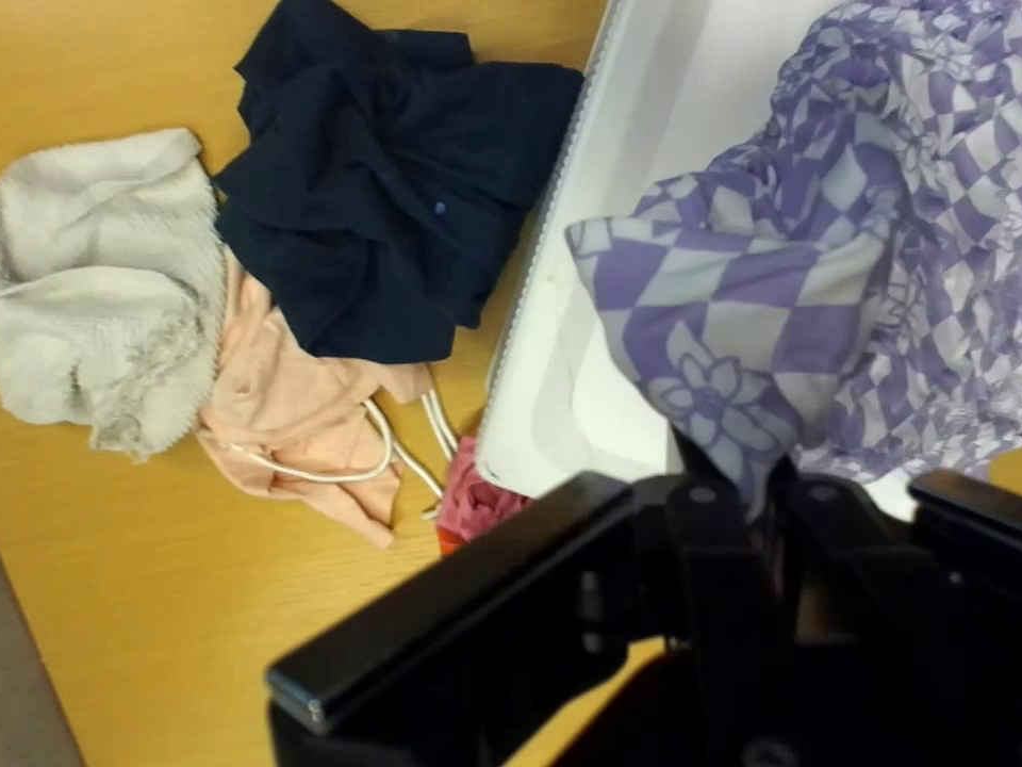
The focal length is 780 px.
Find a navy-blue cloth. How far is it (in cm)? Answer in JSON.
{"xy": [383, 182], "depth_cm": 49.6}
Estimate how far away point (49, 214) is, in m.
0.530
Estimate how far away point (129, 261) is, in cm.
53.4
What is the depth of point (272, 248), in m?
0.523
